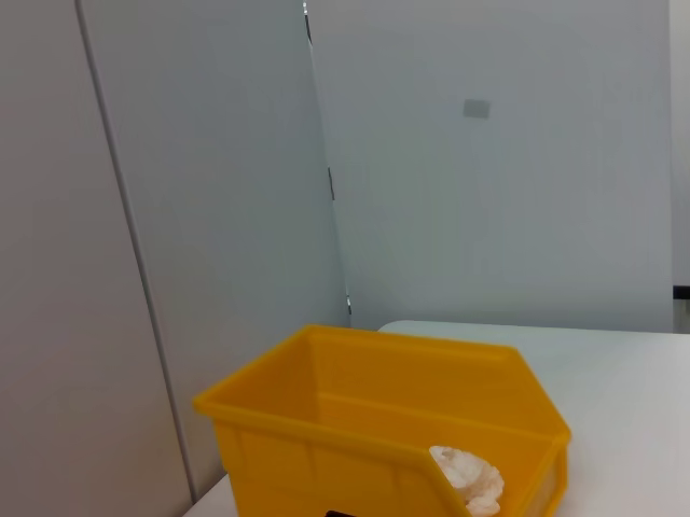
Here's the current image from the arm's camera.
**Question:** Estimate how far from the lens the surface at (x=383, y=107) is.
A. 8.7 cm
B. 80.2 cm
C. 38.2 cm
D. 18.2 cm
**Answer:** B

**Question:** As seen in the photo, which lies farther from the camera: the paper ball at (x=466, y=476) or the yellow trash can at (x=325, y=432)?
A. the paper ball
B. the yellow trash can
**Answer:** A

**Question:** how far the surface at (x=372, y=29) from the paper ball at (x=466, y=476)
A. 27.3 cm
B. 53.3 cm
**Answer:** B

**Question:** Give the 3D distance separating the surface at (x=298, y=163) and the yellow trash can at (x=325, y=432).
A. 16.3 cm
B. 9.8 cm
C. 44.4 cm
D. 26.9 cm
**Answer:** C

**Question:** Please verify whether the lens is less than 37 cm from the surface at (x=298, y=163).
A. Yes
B. No
**Answer:** B

**Question:** The surface at (x=372, y=29) or the surface at (x=644, y=18): which one is farther away from the camera?
A. the surface at (x=372, y=29)
B. the surface at (x=644, y=18)
**Answer:** A

**Question:** 40 cm — is the surface at (x=231, y=335) closer than that to the camera?
A. No
B. Yes
**Answer:** A

